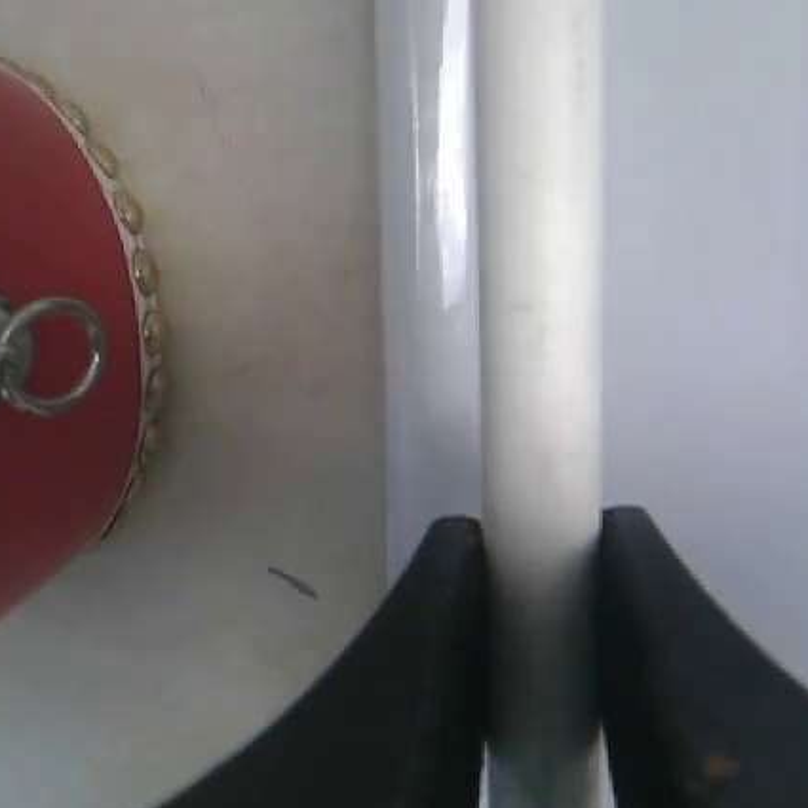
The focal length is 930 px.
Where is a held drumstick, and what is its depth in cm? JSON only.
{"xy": [538, 229], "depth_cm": 9.5}
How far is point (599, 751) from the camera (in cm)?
10.6
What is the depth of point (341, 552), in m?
0.190
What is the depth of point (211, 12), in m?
0.185
